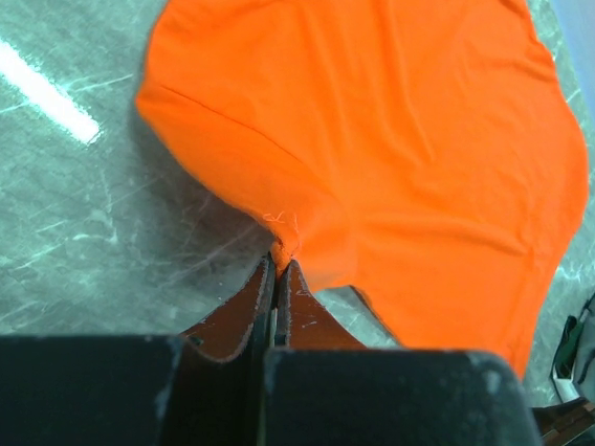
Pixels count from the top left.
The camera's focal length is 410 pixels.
Please tell me the depth of point x=203, y=75 as seen from the camera. Tell me briefly.
From the lens, point x=203, y=75 is about 27.2 cm away.
Please tell me the depth of point x=518, y=108 as seen from the camera. Tell me briefly.
From the lens, point x=518, y=108 is about 50.1 cm away.
Please tell me the depth of point x=457, y=342 as seen from the camera. Tell me briefly.
From the lens, point x=457, y=342 is about 46.3 cm away.
Please tell me the depth of point x=108, y=279 as seen from the camera. Tell me briefly.
From the lens, point x=108, y=279 is about 25.4 cm away.
